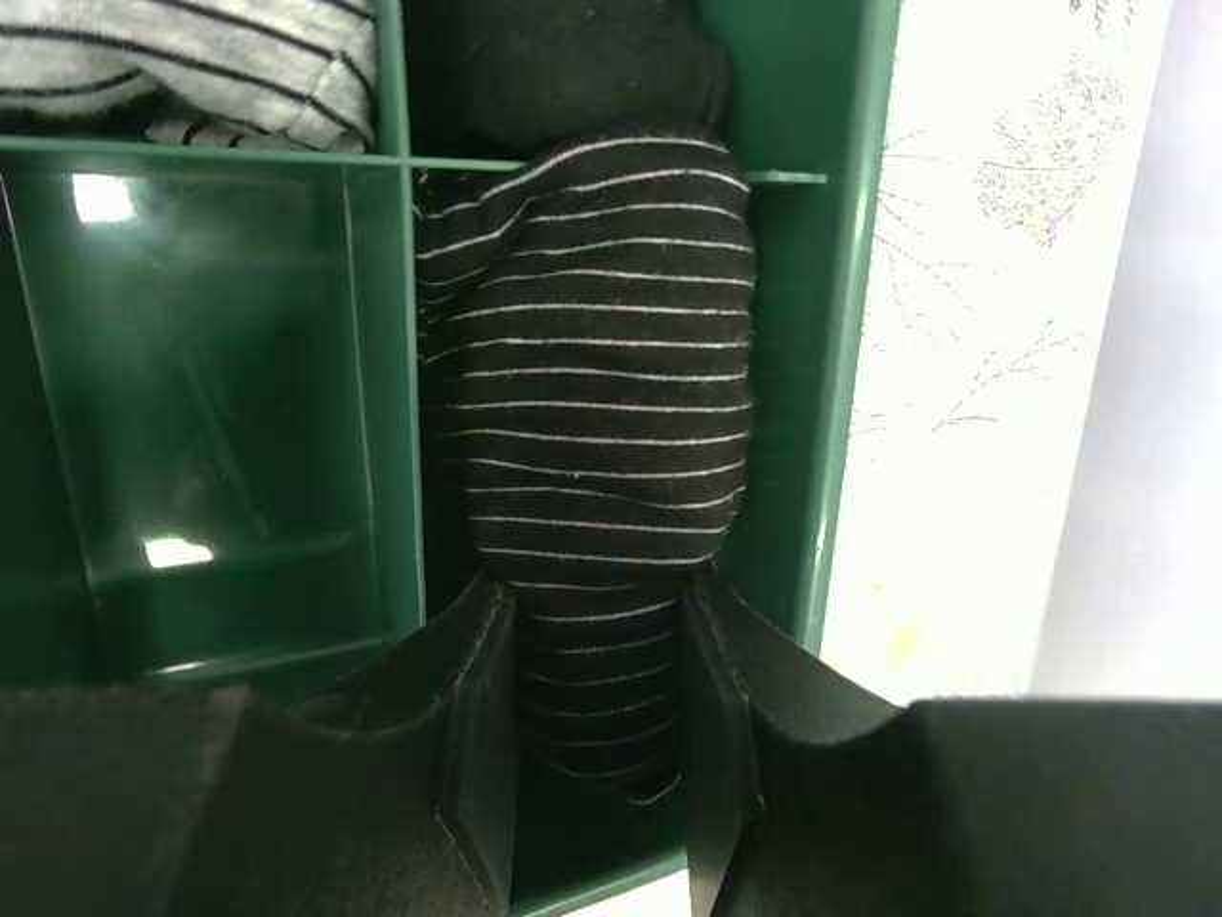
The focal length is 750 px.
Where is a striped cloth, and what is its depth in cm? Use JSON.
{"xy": [587, 277], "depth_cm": 10.8}
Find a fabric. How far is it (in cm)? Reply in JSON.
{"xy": [281, 71], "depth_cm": 9.5}
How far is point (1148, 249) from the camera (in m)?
0.270
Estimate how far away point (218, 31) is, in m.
0.089
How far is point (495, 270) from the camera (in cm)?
11.5
